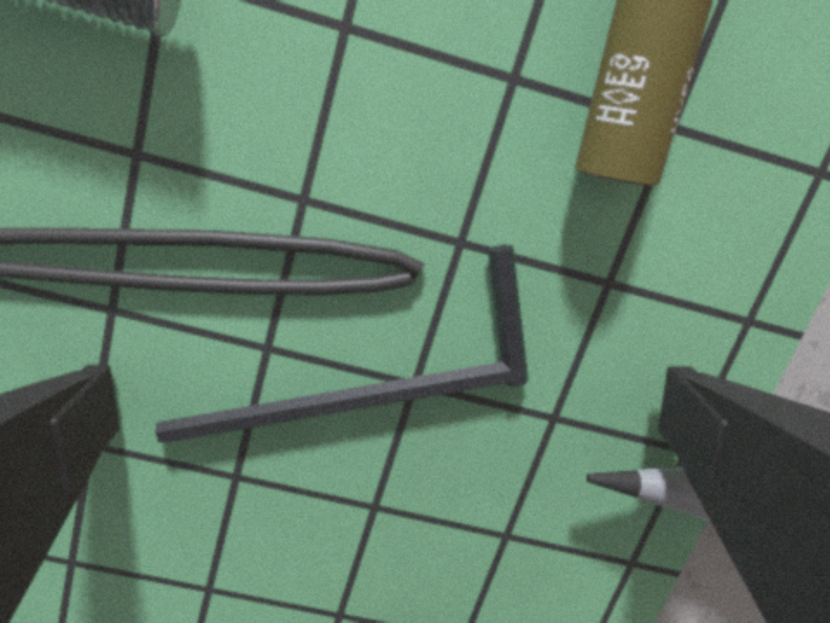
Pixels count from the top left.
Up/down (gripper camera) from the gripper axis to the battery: up
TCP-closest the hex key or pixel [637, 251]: the hex key
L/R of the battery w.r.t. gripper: right
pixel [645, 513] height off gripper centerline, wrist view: 3 cm down
